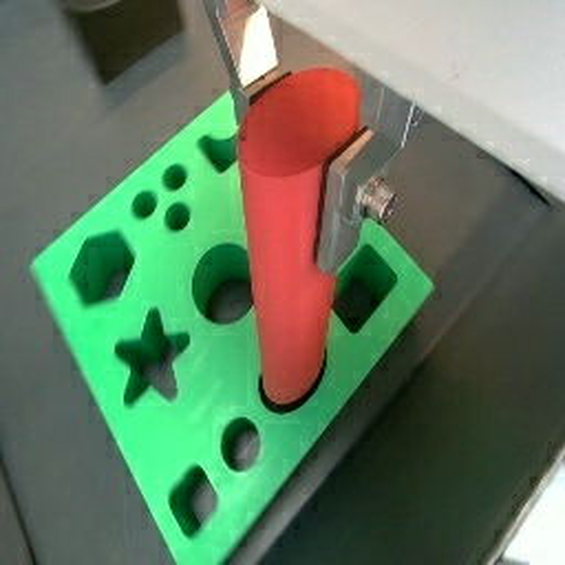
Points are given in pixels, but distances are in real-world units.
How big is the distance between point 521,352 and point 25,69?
0.56 metres

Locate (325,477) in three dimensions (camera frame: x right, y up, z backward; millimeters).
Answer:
(39, -113, -268)

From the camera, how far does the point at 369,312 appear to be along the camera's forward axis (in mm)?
308

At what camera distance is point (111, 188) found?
0.36 meters

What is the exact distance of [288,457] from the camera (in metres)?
0.23

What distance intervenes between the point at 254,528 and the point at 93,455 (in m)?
0.14

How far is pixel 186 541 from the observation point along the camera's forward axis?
21.5 centimetres

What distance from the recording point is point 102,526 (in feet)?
0.87

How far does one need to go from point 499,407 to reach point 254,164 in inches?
6.40

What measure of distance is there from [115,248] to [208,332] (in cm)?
11.5

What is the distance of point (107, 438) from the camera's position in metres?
0.28

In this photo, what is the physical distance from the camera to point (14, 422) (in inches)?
11.46

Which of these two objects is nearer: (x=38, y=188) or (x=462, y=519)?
(x=462, y=519)

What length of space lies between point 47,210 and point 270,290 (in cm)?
32.1

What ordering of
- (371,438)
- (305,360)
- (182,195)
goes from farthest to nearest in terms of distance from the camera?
(182,195) → (371,438) → (305,360)

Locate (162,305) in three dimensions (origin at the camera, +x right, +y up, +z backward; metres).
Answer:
(-0.087, -0.012, -0.266)

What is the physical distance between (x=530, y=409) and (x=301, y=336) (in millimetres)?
113

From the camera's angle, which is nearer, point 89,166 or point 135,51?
point 89,166

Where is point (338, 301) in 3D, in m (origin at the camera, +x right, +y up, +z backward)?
(0.057, -0.011, -0.312)

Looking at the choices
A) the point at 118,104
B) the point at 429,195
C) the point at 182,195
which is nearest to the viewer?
the point at 182,195

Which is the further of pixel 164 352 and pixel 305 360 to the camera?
pixel 164 352

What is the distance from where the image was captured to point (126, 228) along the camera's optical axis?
288mm

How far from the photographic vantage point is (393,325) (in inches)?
10.05
